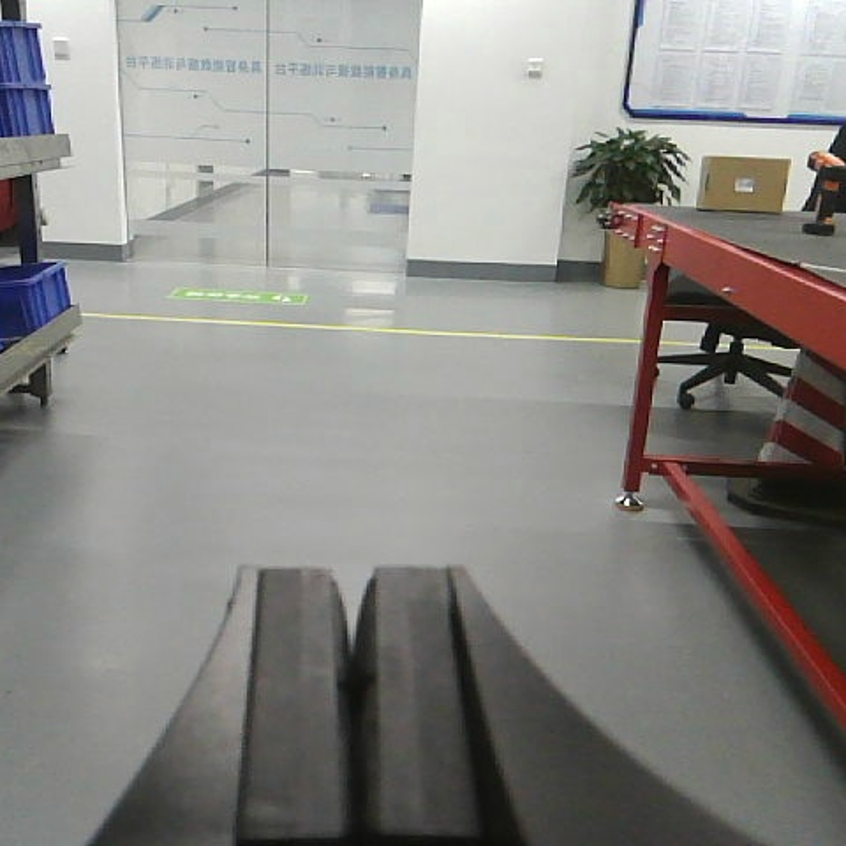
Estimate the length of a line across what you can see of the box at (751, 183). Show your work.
Physical size ~ 23.2 cm
Opposite edges: (701, 182), (785, 185)
Apparent size = sqrt((785 - 701)**2 + (185 - 182)**2) = 84 px
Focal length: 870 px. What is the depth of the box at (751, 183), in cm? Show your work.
Depth = focal length * physical size / apparent size = 870 * 23.2 / 84 = 240.3 cm
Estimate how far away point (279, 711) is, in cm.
8.9
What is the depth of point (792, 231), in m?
2.026
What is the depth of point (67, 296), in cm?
279.0
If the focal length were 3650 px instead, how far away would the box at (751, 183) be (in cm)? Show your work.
Depth = focal length * physical size / apparent size = 3650 * 23.2 / 84 = 1008.1 cm
